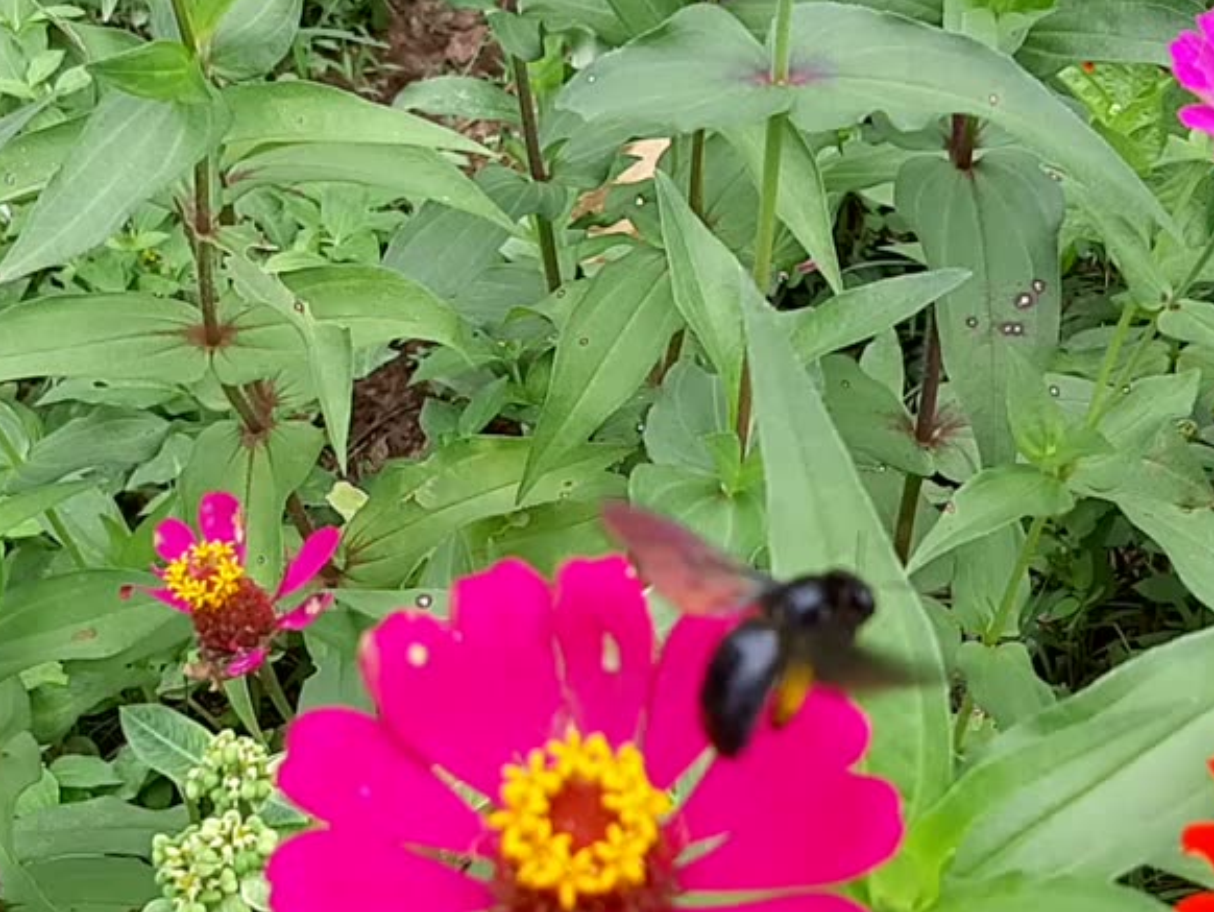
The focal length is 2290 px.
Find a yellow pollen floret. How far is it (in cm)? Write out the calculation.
Location: (553, 842)
Opposite edges: (497, 848), (660, 789)
Span in pixels = √((660 - 497)² + (848 - 789)²) = 173 px
Actual span ≈ 2.1 cm
Distance = focal length · actual span / span in pixels = 2290 · 2.1 / 173 = 27.8 cm
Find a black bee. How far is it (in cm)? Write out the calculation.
Location: (768, 629)
Opposite edges: (601, 518), (912, 683)
Span in pixels = √((912 - 601)² + (683 - 518)²) = 352 px
Actual span ≈ 3.9 cm
Distance = focal length · actual span / span in pixels = 2290 · 3.9 / 352 = 25.4 cm
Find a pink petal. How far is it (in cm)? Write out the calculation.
Location: (363, 885)
Opposite edges: (265, 877), (487, 898)
Span in pixels = √((487 - 265)² + (898 - 877)²) = 223 px
Actual span ≈ 2.7 cm
Distance = focal length · actual span / span in pixels = 2290 · 2.7 / 223 = 27.7 cm
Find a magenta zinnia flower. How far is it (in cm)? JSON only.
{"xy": [572, 865], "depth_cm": 27.2}
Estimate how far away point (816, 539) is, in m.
0.294
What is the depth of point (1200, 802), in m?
0.284
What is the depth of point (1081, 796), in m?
0.284
